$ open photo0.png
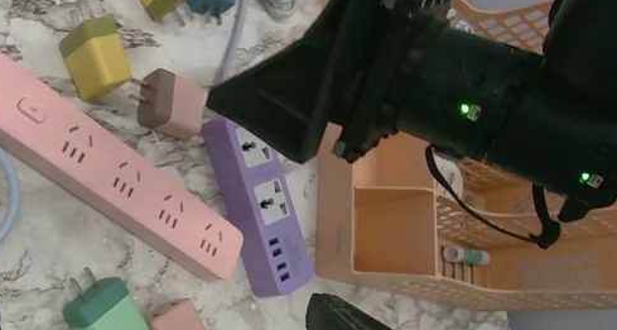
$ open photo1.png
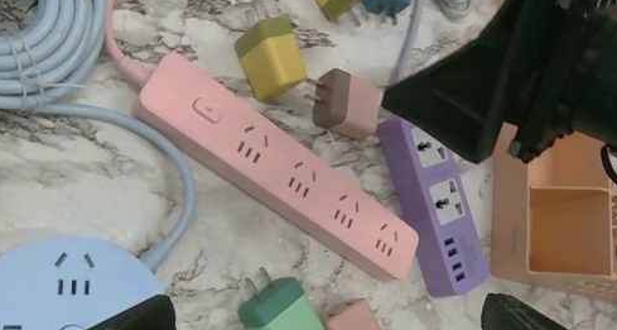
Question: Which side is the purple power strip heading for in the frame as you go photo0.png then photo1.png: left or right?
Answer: right

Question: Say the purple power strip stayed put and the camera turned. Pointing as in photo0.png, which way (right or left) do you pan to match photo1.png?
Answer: left

